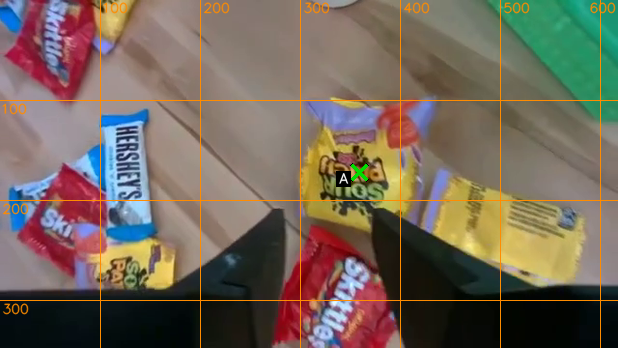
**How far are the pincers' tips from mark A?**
About 2.5 in.

